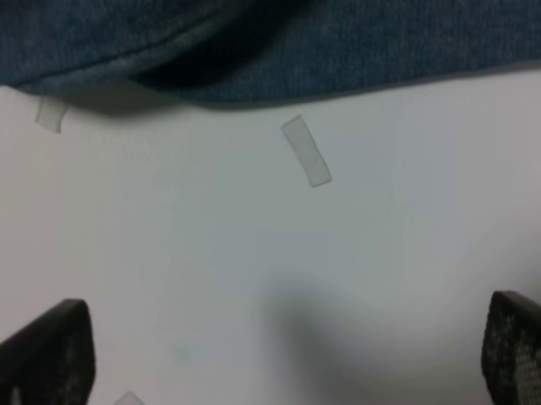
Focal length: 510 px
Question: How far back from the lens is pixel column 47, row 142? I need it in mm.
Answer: Roughly 207 mm from the viewpoint.

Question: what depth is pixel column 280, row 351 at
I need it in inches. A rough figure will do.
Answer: Approximately 9 in.

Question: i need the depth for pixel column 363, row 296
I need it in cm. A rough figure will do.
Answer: Looks like 22 cm.

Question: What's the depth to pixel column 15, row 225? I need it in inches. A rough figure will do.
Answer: 8 in.

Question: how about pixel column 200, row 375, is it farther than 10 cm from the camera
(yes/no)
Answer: Yes

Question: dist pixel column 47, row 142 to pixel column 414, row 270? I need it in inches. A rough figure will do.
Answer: I'd say 6 in.

